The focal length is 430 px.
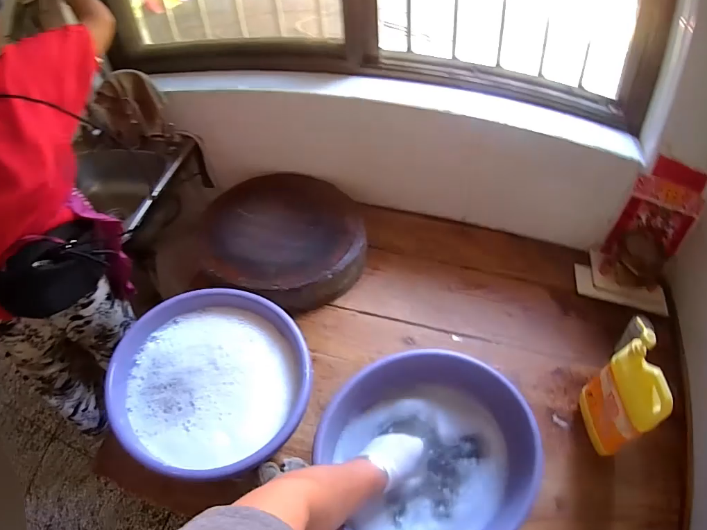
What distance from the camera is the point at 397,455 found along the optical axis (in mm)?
555

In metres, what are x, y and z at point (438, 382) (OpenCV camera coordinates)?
(0.147, 0.191, 0.686)

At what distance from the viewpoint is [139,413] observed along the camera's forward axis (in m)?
0.628

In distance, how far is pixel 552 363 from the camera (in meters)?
0.829

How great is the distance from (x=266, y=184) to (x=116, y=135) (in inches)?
17.98

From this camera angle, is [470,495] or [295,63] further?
[295,63]

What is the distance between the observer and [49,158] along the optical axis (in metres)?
0.576

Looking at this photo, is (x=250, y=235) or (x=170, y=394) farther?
(x=250, y=235)

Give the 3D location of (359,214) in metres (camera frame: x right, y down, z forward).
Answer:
(0.015, -0.117, 0.989)

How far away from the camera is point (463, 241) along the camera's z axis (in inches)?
40.57

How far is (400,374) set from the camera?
665 mm

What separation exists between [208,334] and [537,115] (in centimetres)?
90.2

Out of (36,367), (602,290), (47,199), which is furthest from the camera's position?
(602,290)

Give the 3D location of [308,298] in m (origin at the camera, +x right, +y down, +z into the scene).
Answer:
(-0.090, 0.068, 0.860)

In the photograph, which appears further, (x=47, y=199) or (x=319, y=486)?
(x=47, y=199)

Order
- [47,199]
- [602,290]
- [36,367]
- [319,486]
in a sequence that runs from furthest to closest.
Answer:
[602,290]
[36,367]
[47,199]
[319,486]

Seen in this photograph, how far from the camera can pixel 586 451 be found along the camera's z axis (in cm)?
70.3

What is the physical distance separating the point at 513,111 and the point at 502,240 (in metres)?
0.319

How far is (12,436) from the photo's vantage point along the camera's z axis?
1.214 m

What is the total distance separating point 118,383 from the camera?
625mm

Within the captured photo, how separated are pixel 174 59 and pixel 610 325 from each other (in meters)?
1.264

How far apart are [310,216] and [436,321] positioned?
0.367 meters

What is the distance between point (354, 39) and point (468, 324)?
0.693 meters
